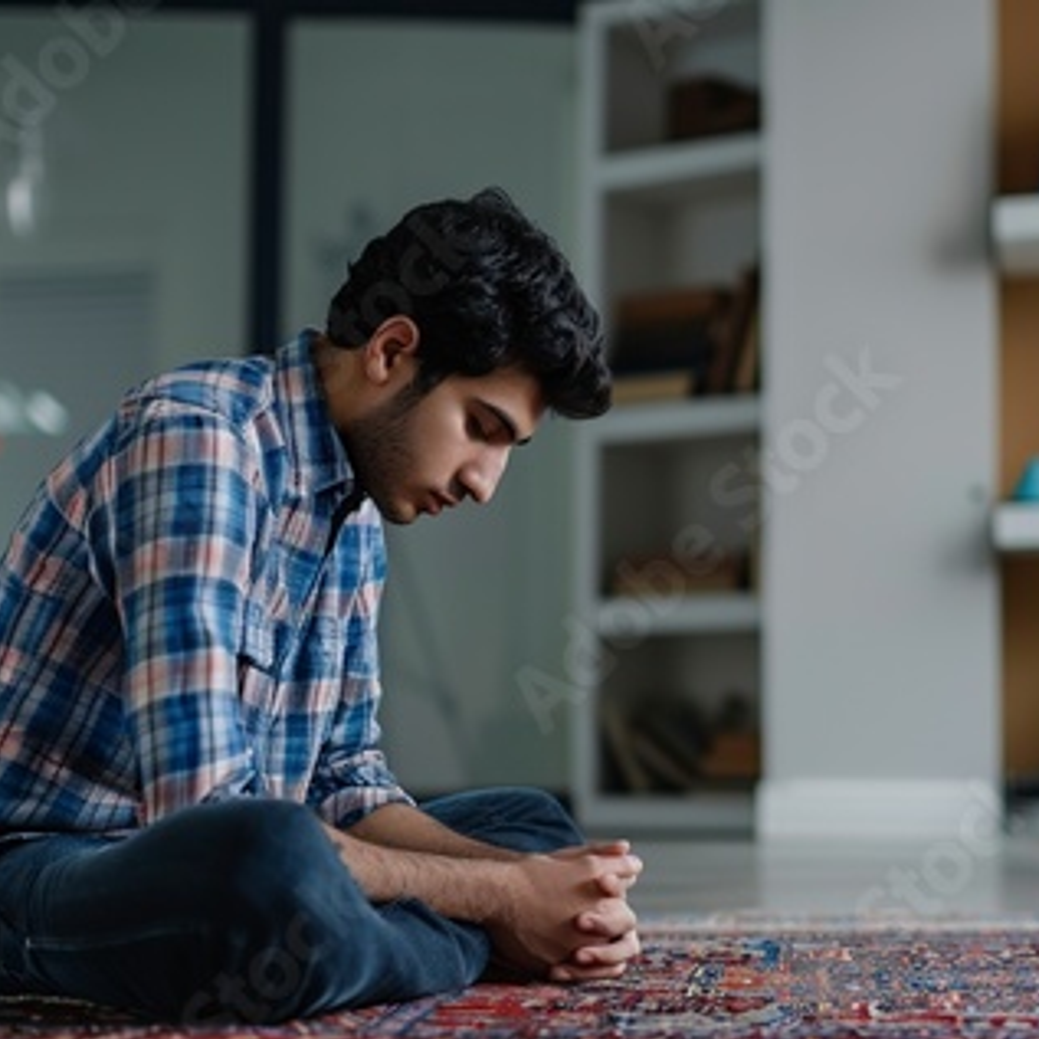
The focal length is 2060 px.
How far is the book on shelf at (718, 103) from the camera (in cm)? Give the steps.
Edge pixels: (665, 109), (760, 101)
Real span ≈ 24.5 cm
Span in pixels = √((760 - 665)² + (109 - 101)²) = 95 px
Distance = focal length · real span / span in pixels = 2060 · 24.5 / 95 = 531.3 cm
